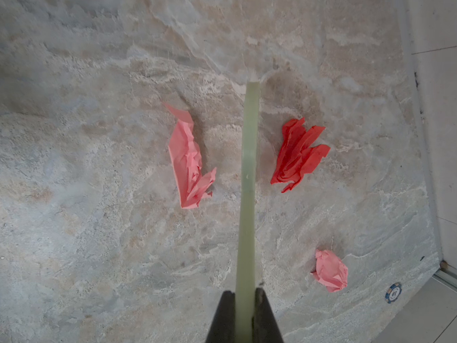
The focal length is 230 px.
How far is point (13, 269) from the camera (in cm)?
18.1
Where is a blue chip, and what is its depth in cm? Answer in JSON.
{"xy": [394, 292], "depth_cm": 42.8}
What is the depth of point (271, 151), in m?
0.246
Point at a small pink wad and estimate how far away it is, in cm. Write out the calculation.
Location: (331, 272)
Edges: (318, 281), (340, 258)
Apparent size = √((340 - 318)² + (281 - 258)²) = 32 px
Real size ≈ 4.0 cm
Depth = focal length · real size / apparent size = 230 · 4.0 / 32 = 28.8 cm
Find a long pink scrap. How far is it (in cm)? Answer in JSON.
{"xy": [188, 161], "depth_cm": 19.8}
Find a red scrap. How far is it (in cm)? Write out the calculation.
Location: (299, 154)
Edges: (279, 152), (320, 161)
Apparent size = √((320 - 279)² + (161 - 152)²) = 42 px
Real size ≈ 4.5 cm
Depth = focal length · real size / apparent size = 230 · 4.5 / 42 = 24.6 cm
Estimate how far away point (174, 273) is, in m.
0.238
